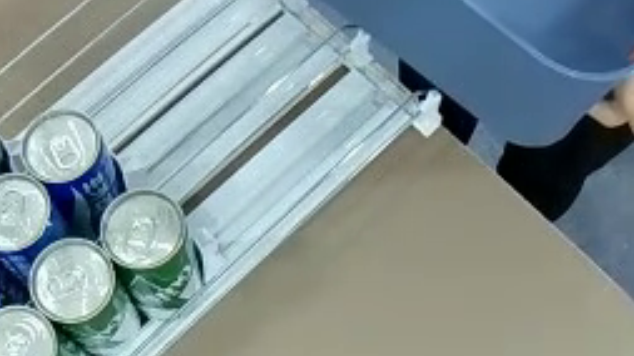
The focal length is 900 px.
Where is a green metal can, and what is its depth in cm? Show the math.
Pixel: (76, 289)
Endpoints: (60, 328), (111, 269)
Apparent size = √((111 − 60)² + (328 − 269)²) = 78 px
Actual size ≈ 4.6 cm
Distance from the camera = focal length × actual size / apparent size = 900 × 4.6 / 78 = 53.1 cm
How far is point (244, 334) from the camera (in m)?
0.66
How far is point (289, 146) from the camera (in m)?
0.69
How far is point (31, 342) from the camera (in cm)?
51.6
